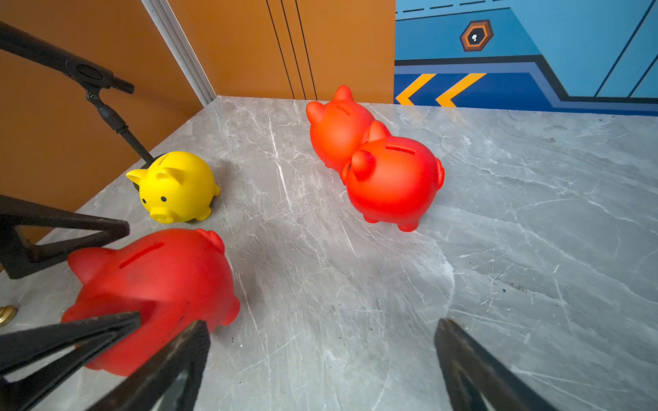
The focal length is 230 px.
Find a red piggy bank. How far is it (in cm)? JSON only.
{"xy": [394, 173], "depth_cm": 25.5}
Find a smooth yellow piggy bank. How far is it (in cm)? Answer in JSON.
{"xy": [179, 189], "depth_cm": 34.6}
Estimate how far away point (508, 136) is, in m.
0.38
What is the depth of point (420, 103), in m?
0.51
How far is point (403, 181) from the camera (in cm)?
25.3
